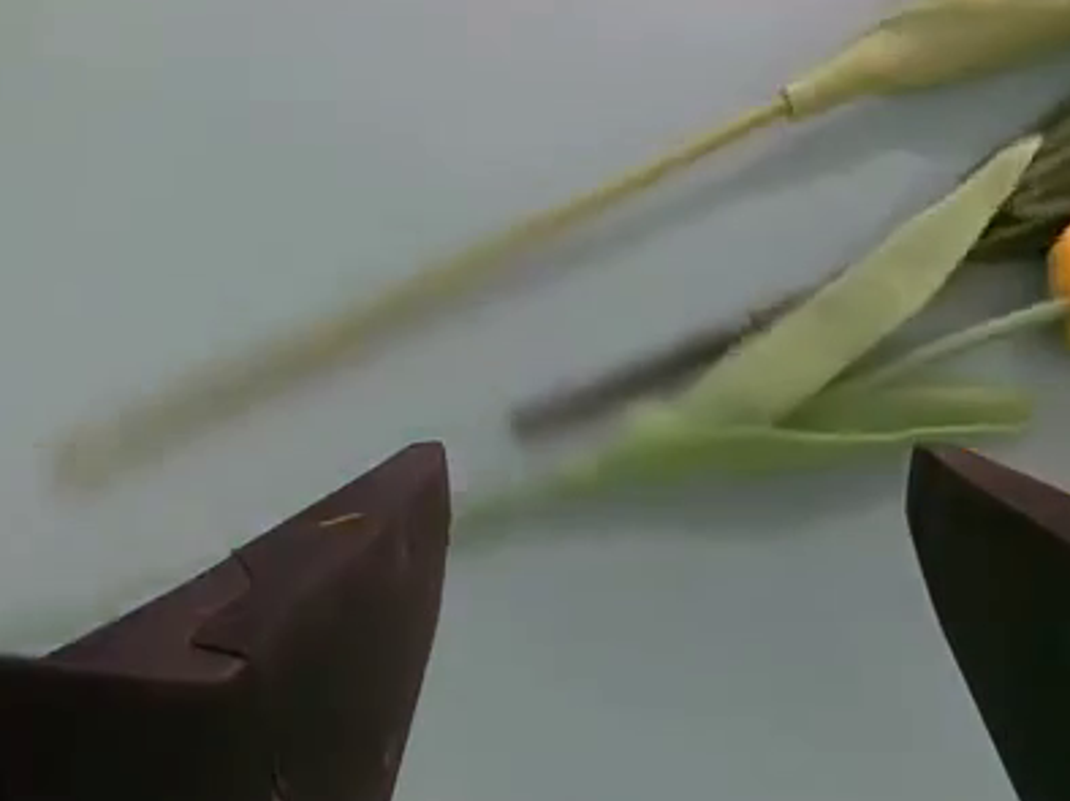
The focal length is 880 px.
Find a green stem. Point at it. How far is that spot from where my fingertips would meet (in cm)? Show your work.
Where the fingertips would meet: at (699, 478), depth: about 10.9 cm
Green stem: at (213, 395), depth: about 19.2 cm
Ahead = object depth - fingertip depth = 19.2 - 10.9 = 8.3 cm
Right of the fingertips: about -9.8 cm
Down from the fingertips: about -0.4 cm
Straight-line distance = sqrt(ahead^2 + right^2 + down^2) = sqrt(8.3^2 + (-9.8)^2 + (-0.4)^2) = 12.8 cm
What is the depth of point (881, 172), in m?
0.20
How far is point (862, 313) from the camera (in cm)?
17.5
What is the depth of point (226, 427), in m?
0.19
